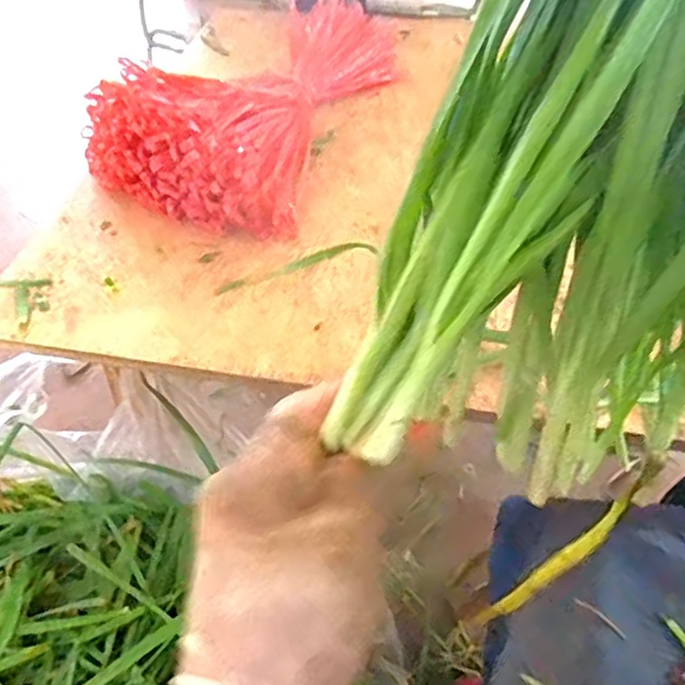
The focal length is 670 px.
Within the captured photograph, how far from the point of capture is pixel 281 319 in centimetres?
47.4

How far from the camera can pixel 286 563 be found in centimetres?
17.7

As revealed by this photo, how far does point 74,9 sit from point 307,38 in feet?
4.905

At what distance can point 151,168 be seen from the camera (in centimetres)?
53.3

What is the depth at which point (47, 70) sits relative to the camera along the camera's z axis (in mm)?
1735

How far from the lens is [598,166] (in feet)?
0.684

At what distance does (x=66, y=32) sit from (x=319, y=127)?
1516 mm

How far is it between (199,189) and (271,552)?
400 mm

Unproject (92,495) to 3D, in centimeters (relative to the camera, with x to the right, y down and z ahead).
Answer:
(-18.9, 11.6, 49.5)

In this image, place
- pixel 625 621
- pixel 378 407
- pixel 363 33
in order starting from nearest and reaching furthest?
pixel 378 407 → pixel 625 621 → pixel 363 33

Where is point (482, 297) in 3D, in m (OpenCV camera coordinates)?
(0.037, -0.012, 0.182)

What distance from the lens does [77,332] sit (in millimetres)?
470

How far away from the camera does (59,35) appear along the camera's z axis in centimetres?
181.7

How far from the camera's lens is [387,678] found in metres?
0.421

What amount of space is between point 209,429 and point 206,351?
93 mm

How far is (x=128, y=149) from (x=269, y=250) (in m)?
0.142

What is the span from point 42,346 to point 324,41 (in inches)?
17.30

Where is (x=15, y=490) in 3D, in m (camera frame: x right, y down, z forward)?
(-0.266, 0.120, 0.528)

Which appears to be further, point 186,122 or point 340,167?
point 340,167

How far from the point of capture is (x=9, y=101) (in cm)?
171.6

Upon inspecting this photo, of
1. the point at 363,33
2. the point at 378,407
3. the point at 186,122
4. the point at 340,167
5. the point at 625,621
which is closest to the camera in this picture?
the point at 378,407

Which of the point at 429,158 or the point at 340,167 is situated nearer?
the point at 429,158
